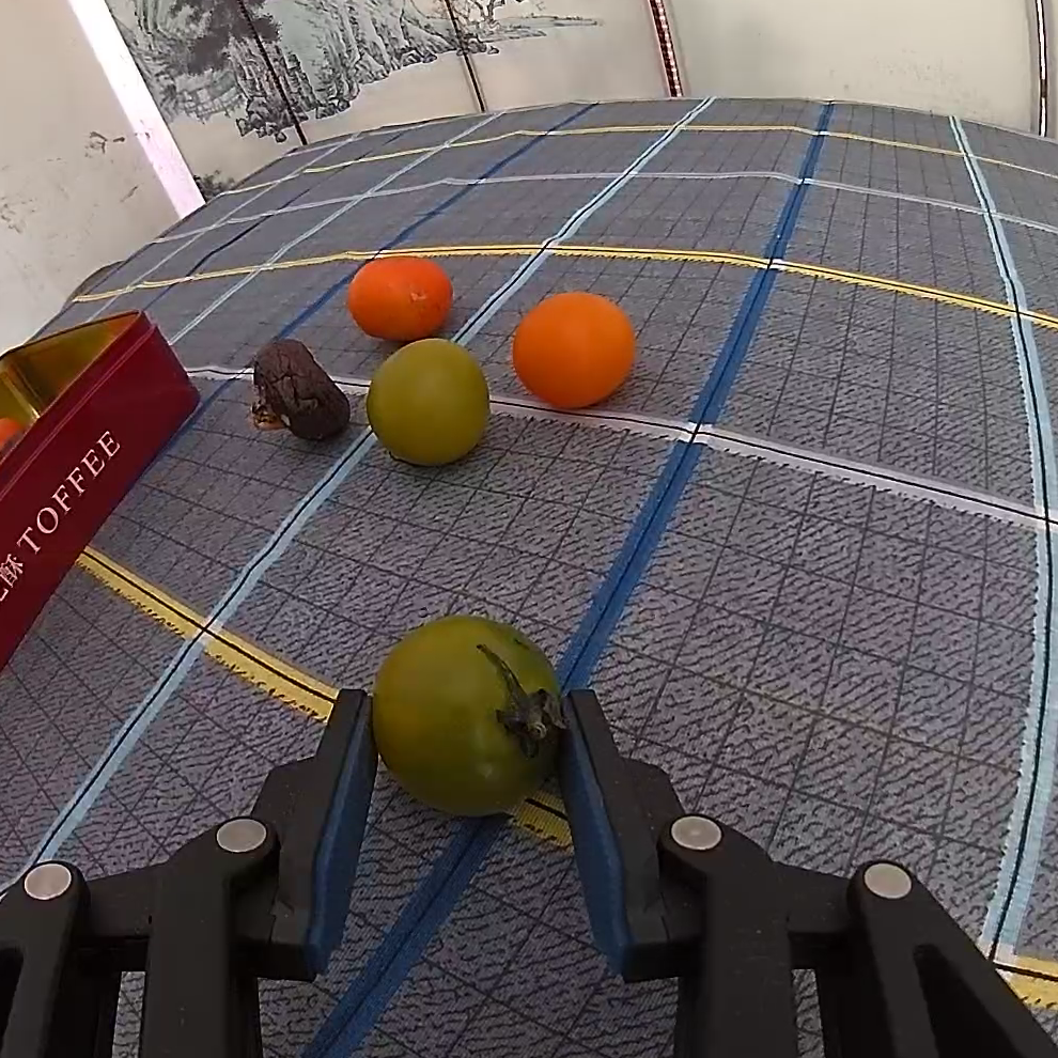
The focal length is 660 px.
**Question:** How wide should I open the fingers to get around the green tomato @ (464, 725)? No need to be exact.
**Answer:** About 3 cm.

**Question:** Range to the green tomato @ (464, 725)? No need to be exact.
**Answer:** About 10 cm.

